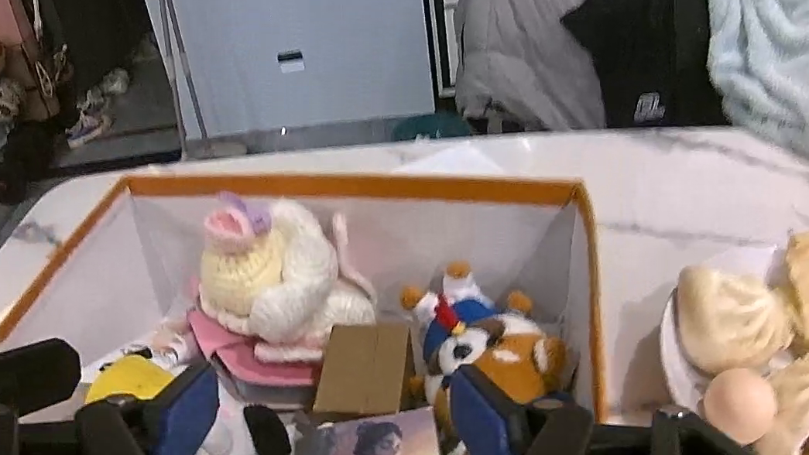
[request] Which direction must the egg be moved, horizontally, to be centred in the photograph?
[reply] left
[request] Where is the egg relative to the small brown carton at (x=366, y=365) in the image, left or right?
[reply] right
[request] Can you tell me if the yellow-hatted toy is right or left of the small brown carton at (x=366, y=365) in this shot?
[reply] left
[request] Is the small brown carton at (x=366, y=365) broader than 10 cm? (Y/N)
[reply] N.
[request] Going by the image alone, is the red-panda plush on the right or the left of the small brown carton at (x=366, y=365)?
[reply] right
